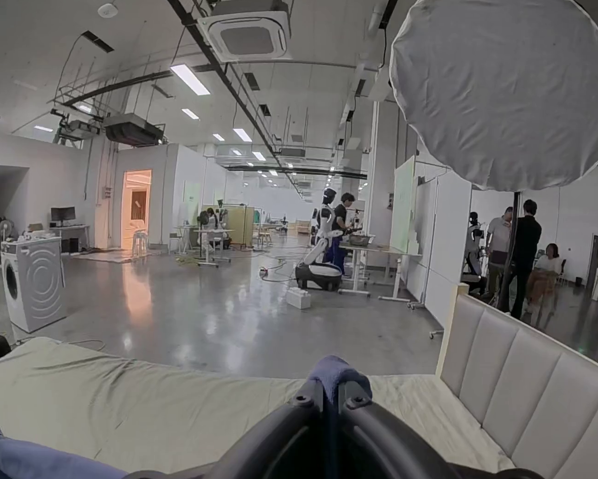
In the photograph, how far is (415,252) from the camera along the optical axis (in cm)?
336.2

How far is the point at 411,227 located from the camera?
348.3cm

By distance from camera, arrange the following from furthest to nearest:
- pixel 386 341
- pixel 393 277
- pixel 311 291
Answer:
1. pixel 393 277
2. pixel 311 291
3. pixel 386 341

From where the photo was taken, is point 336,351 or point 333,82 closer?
point 336,351

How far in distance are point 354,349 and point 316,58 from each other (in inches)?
240.36

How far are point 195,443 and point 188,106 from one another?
316.58 inches

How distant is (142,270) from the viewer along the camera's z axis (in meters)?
4.604

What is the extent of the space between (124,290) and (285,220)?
14.667ft

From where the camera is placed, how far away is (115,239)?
6358mm

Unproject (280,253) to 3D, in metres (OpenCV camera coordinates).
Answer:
(-0.479, 0.356, 6.757)

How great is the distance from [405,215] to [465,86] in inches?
127.91

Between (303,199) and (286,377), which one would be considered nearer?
(286,377)

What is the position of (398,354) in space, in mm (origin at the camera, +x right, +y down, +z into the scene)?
(833, 968, 1965)

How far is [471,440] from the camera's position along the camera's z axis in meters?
0.472

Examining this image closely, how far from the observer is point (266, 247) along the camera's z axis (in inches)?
272.94

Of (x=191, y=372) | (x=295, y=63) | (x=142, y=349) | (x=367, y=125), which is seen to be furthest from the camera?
(x=367, y=125)

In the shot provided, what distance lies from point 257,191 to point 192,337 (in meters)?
5.394

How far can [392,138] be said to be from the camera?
5564 mm

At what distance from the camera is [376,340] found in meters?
2.239

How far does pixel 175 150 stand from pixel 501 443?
7.868 meters

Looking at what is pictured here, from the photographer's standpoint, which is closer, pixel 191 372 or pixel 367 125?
pixel 191 372

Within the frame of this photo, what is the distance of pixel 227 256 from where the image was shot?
6.184 meters

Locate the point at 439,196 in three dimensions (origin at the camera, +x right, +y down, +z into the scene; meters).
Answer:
(1.722, -0.573, 2.923)
